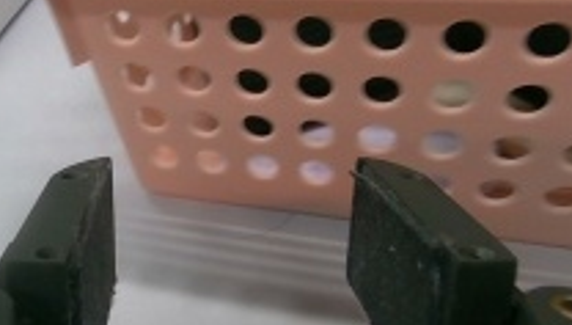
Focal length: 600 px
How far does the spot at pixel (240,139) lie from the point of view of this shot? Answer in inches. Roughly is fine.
6
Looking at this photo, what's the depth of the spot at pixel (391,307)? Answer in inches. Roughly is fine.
3
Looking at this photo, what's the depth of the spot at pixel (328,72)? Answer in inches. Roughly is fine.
5
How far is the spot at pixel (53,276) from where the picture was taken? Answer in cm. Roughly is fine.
7
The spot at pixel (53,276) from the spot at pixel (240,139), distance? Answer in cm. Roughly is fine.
10
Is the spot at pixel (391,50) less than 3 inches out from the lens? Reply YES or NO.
NO
